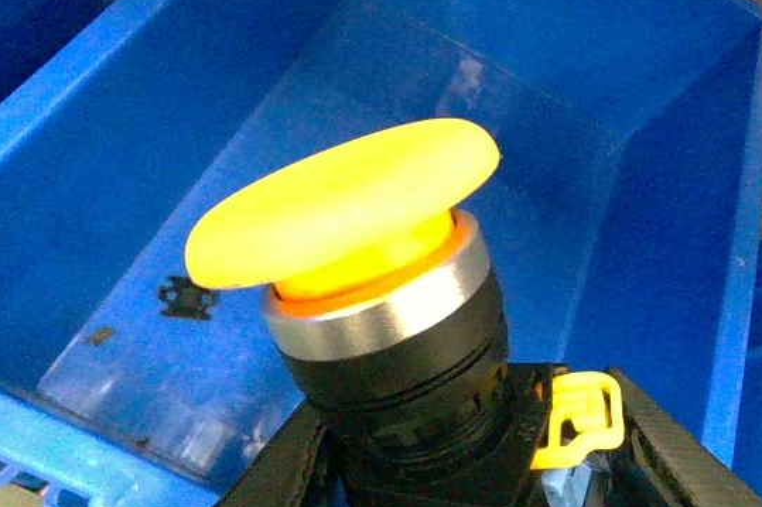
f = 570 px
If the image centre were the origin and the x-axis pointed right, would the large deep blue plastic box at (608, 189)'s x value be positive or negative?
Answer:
positive
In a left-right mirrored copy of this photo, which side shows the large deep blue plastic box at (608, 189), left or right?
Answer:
left
